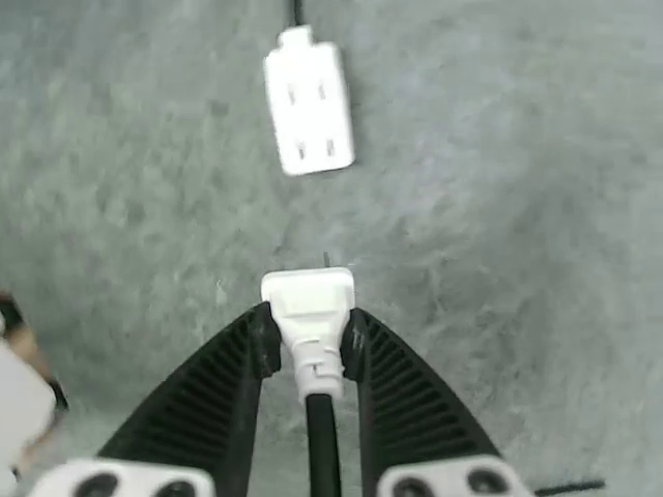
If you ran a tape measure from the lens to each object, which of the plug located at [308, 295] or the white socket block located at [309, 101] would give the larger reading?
the white socket block
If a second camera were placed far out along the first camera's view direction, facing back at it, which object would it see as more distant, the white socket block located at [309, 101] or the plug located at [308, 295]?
the plug
